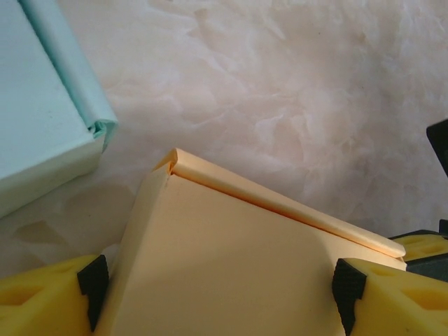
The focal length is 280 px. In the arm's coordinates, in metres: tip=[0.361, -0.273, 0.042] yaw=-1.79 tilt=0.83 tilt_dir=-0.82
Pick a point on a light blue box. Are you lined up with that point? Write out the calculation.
Light blue box: at (42, 119)
Going straight down, the gripper lands at: (221, 270)
Offset right in the image ≈ -0.057 m
Offset up in the image ≈ 0.039 m
Image right, in the arm's axes = (cos(yaw), sin(yaw)) = (cos(-1.79), sin(-1.79)) = (-0.217, -0.976)
Image up, in the arm's axes = (-sin(yaw), cos(yaw)) = (0.976, -0.217)
Move = offset right × image right + offset up × image up = -0.057 × (-0.217, -0.976) + 0.039 × (0.976, -0.217) = (0.050, 0.047) m
Target = tip + move = (0.361, -0.273) + (0.050, 0.047) = (0.411, -0.226) m
Distance to move = √(0.050² + 0.047²) = 0.069 m
Lined up (within 0.02 m)? 0.069 ≥ 0.02, so no
